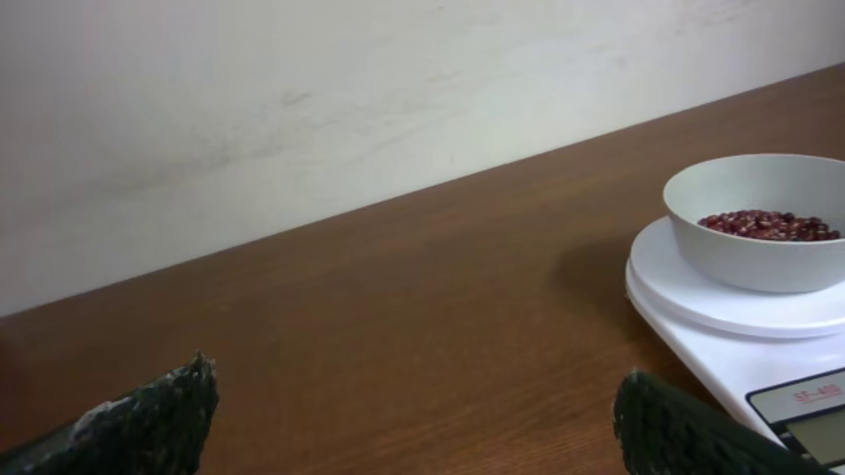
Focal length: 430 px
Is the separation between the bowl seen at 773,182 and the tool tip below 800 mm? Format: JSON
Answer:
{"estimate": true}
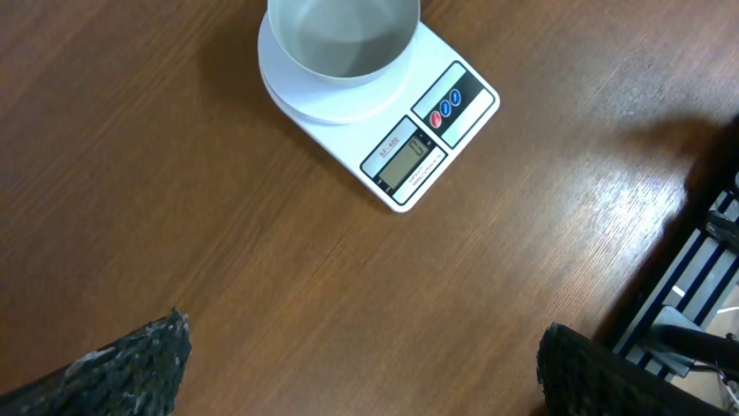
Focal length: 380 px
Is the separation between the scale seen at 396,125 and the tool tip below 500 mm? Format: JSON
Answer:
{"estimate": true}
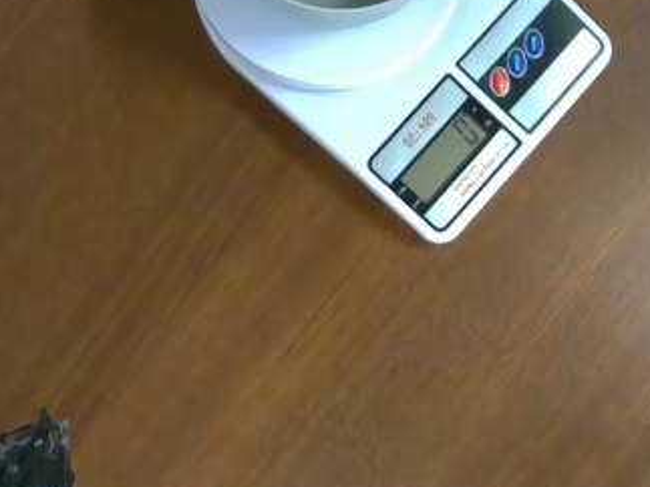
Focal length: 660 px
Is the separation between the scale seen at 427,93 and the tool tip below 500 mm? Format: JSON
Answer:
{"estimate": true}
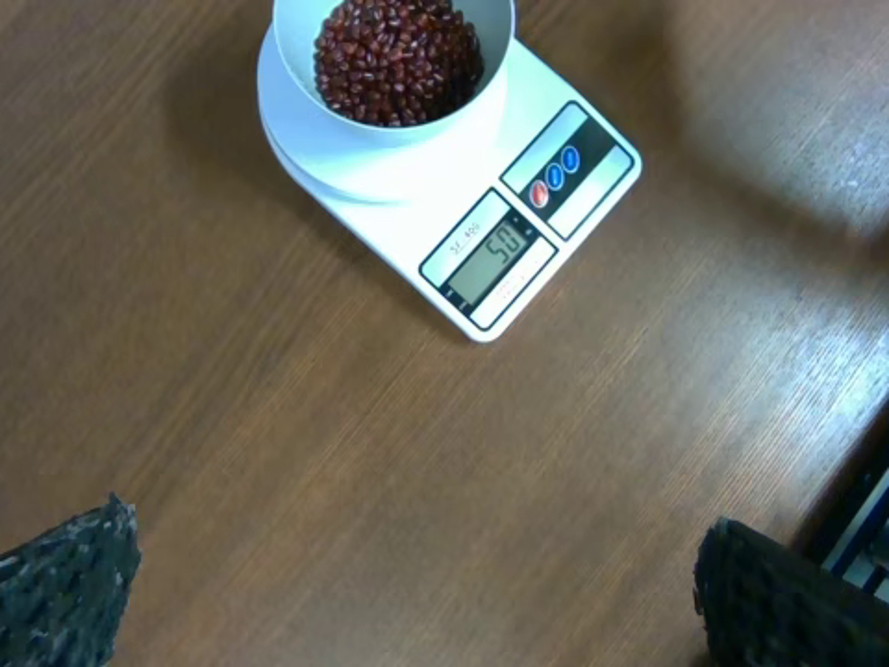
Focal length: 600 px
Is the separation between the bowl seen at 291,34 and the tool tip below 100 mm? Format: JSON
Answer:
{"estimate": false}
